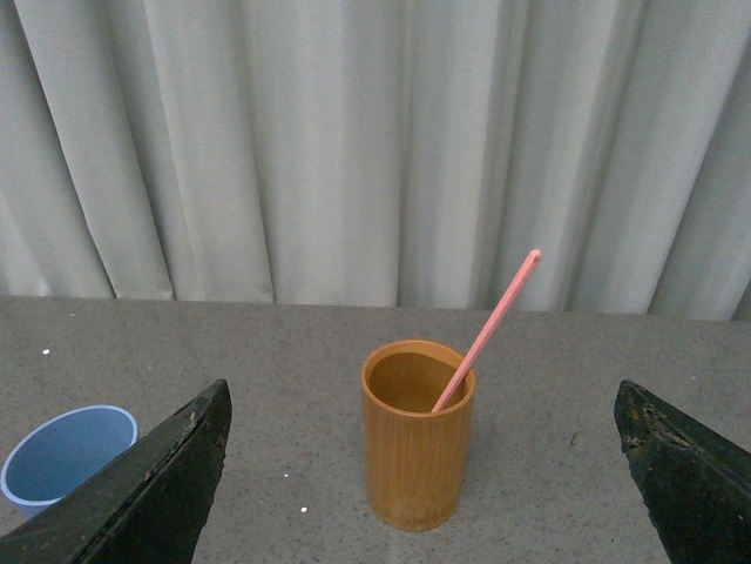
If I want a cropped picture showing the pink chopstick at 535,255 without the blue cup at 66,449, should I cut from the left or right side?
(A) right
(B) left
B
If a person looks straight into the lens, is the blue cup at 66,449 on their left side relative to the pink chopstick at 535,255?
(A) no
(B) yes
A
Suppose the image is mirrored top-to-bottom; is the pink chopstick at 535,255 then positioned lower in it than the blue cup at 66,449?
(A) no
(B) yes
B
